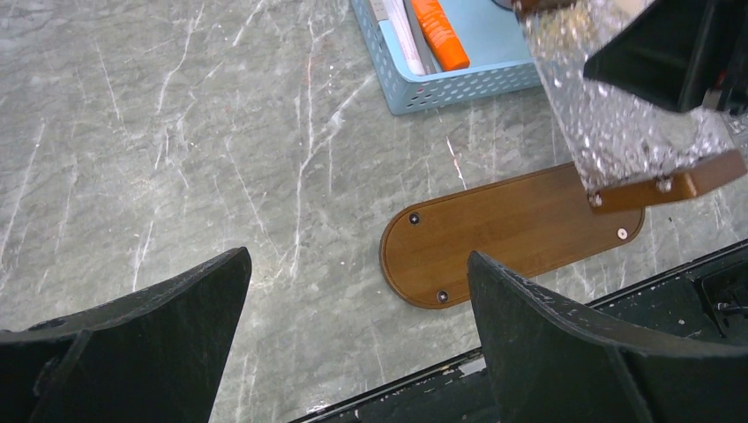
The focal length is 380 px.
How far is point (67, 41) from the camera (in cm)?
35.8
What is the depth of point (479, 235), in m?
0.37
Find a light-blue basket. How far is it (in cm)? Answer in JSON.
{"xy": [502, 72], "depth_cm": 37.1}
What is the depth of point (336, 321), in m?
0.35
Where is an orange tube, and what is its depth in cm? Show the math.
Location: (437, 30)
Edges: (426, 39), (451, 26)
Apparent span = sqrt((451 - 426)^2 + (39 - 26)^2) = 28 px
True span: about 3.0 cm
Distance from the camera = focal length * true span / apparent span = 380 * 3.0 / 28 = 40.7 cm
